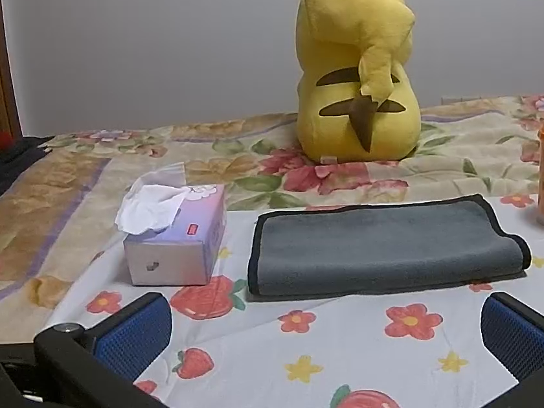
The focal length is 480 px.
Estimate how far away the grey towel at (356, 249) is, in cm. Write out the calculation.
True size ~ 29.7 cm
Edge pixels: (251, 258), (518, 237)
Size in the image = sqrt((518 - 251)**2 + (258 - 237)**2) = 268 px
Distance from the camera = focal length * true size / size in the image = 480 * 29.7 / 268 = 53.2 cm
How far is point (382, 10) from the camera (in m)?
0.782
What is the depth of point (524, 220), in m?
0.616
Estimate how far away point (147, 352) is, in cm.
12.1
